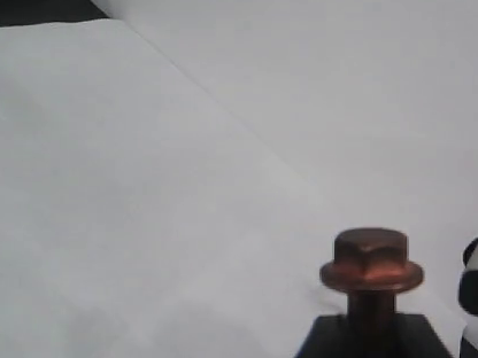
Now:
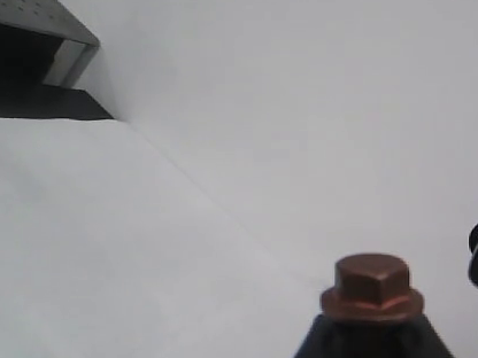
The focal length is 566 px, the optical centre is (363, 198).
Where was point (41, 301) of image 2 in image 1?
[62, 249]
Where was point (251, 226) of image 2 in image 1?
[269, 138]
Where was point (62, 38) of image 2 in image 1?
out of view
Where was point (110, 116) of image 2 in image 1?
[103, 13]
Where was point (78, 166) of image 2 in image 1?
[78, 82]
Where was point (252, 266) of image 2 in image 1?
[274, 183]
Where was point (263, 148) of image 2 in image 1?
[278, 51]
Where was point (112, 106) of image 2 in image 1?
[103, 0]
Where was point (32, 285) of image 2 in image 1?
[49, 231]
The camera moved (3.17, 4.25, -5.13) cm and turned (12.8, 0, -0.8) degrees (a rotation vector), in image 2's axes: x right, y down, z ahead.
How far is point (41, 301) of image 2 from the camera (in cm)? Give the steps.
In image 1: (62, 249)
Lens distortion: small
With the camera's turn undone = (62, 249) rotated by (-12.8, 0, 0.8) degrees = (47, 377)
Disparity in y = 377 − 301 = 76 px
Pixels from centre = 377 − 198 = 179 px
Depth = (focal length × move down − pixels from centre × move ahead) ÷ disparity = (566 × 4.25 − 179 × (-5.13)) ÷ 76 = (2405.5 − (-918.27)) ÷ 76 = 3323.77 ÷ 76 = 43.7 cm
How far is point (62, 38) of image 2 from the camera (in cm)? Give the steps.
In image 1: out of view, so can't triangulate
Estimated depth ≈ 76.5 cm
